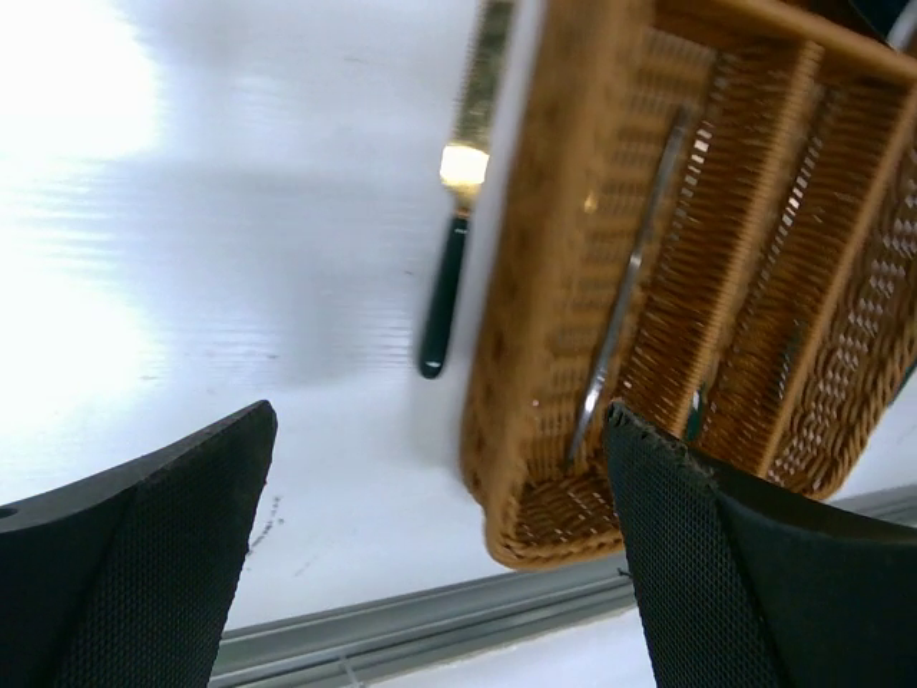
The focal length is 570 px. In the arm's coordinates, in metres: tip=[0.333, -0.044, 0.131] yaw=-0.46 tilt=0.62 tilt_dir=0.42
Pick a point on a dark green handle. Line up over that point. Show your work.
Dark green handle: at (437, 328)
Going straight down, the gripper lands at: (333, 283)
Gap right in the picture ~ 0.049 m
Gap up in the picture ~ -0.028 m
Picture right, in the arm's axes = (cos(yaw), sin(yaw)) = (cos(-0.46), sin(-0.46)) = (0.896, -0.444)
Picture up, in the arm's axes = (-sin(yaw), cos(yaw)) = (0.444, 0.896)
Move = gap right * picture right + gap up * picture up = 0.049 * (0.896, -0.444) + (-0.028) * (0.444, 0.896) = (0.031, -0.047) m
Target = tip + move = (0.333, -0.044) + (0.031, -0.047) = (0.364, -0.091) m
Length of the move = sqrt(0.031**2 + (-0.047)**2) = 0.056 m
Lined up to begin with (within 0.02 m)? 0.056 >= 0.02, so no
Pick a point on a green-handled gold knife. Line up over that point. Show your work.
Green-handled gold knife: at (466, 154)
Going straight down, the gripper lands at: (333, 283)
Gap right in the picture ~ 0.064 m
Gap up in the picture ~ 0.053 m
Picture right, in the arm's axes = (cos(yaw), sin(yaw)) = (cos(-0.46), sin(-0.46)) = (0.896, -0.444)
Picture up, in the arm's axes = (-sin(yaw), cos(yaw)) = (0.444, 0.896)
Move = gap right * picture right + gap up * picture up = 0.064 * (0.896, -0.444) + 0.053 * (0.444, 0.896) = (0.081, 0.019) m
Target = tip + move = (0.333, -0.044) + (0.081, 0.019) = (0.414, -0.025) m
Length of the move = sqrt(0.081**2 + 0.019**2) = 0.083 m
Lined up to begin with (within 0.02 m)? 0.083 >= 0.02, so no
